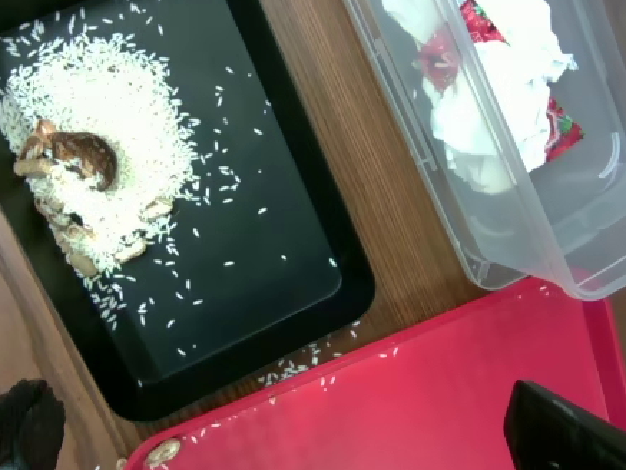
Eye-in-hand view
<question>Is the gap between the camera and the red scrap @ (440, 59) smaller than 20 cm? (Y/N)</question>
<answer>N</answer>
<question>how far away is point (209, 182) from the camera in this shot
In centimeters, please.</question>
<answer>31.9 cm</answer>
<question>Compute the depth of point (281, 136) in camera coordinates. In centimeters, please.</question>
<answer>32.9 cm</answer>
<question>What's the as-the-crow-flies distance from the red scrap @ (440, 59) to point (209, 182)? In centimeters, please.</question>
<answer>18.1 cm</answer>
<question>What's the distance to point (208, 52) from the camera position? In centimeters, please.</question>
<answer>31.3 cm</answer>
